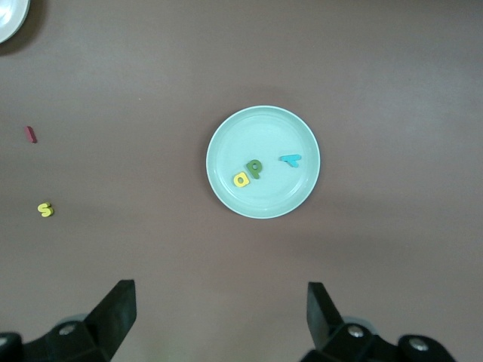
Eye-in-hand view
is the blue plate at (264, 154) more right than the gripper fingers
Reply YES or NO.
YES

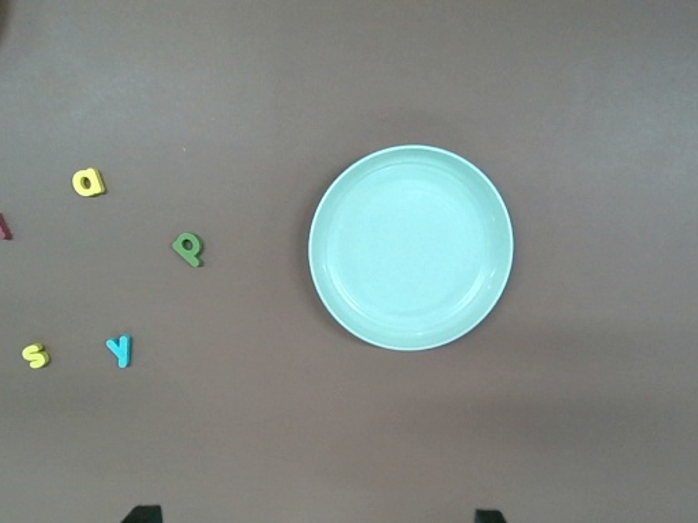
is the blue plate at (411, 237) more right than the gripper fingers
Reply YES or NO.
YES

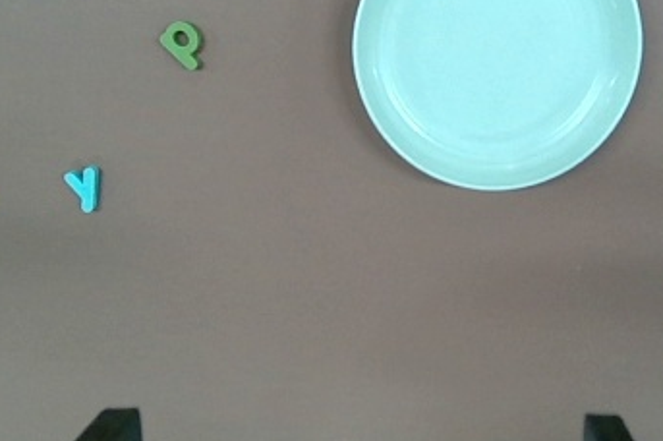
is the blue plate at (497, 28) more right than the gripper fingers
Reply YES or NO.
YES

